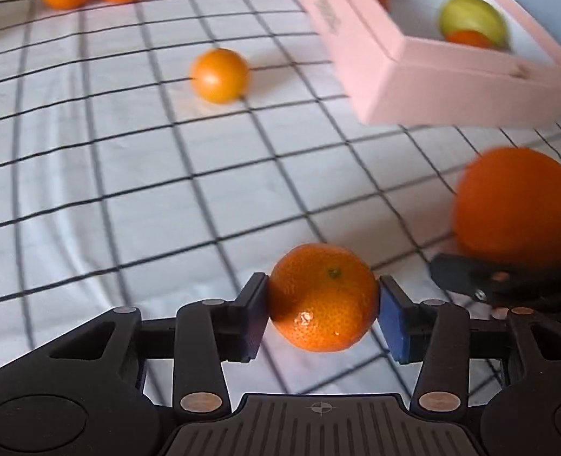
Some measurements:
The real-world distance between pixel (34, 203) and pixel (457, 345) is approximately 0.189 m.
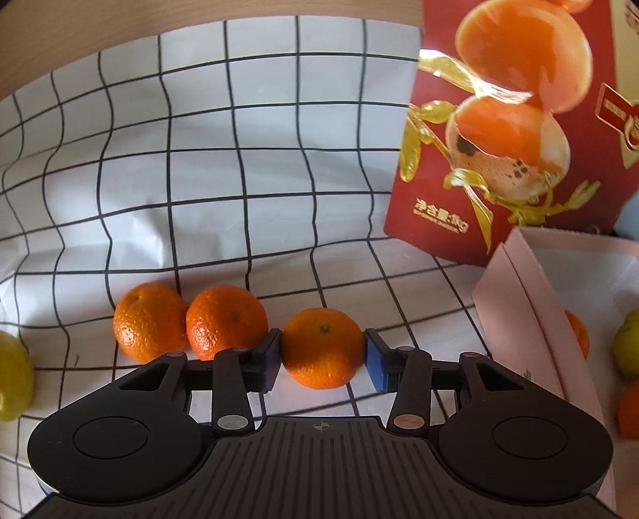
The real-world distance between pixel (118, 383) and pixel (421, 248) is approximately 0.213 m.
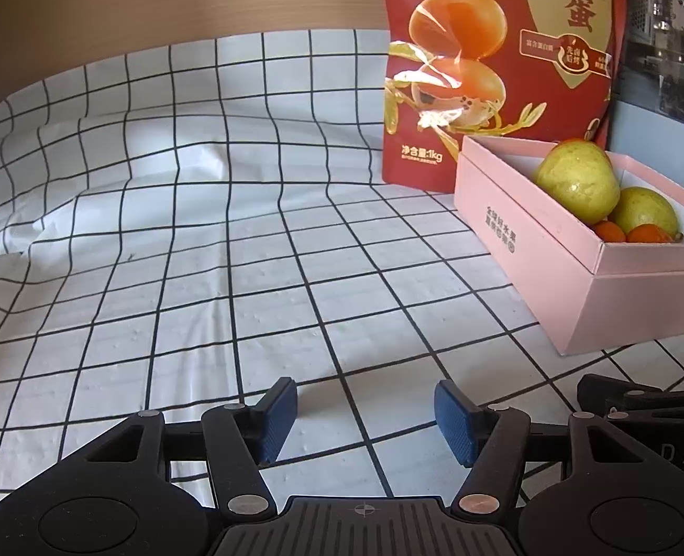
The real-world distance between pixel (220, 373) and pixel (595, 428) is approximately 0.159 m.
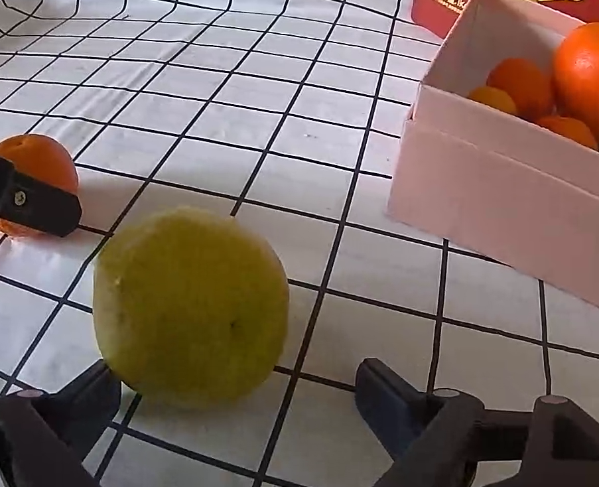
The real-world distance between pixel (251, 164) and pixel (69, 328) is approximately 0.119 m.
